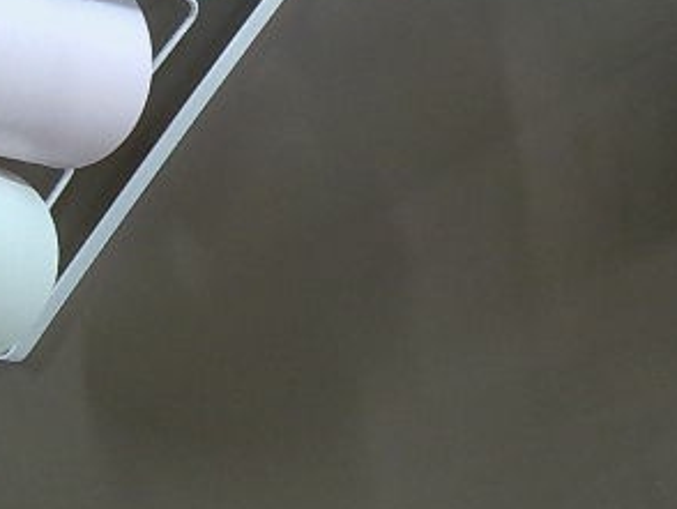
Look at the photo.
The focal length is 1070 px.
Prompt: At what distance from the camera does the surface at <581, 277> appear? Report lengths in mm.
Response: 431 millimetres

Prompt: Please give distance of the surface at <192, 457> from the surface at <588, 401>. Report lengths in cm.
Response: 16.5 centimetres

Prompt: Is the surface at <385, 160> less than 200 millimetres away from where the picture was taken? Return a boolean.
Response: false

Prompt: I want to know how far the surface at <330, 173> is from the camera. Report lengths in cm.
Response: 46.0 centimetres

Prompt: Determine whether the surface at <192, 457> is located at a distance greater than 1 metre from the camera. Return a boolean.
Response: false

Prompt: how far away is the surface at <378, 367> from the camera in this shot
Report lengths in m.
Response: 0.441 metres

